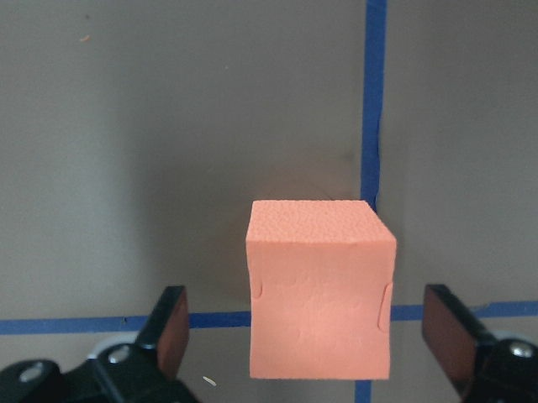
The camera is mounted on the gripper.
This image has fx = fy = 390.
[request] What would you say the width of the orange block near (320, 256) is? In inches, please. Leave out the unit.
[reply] 2.2
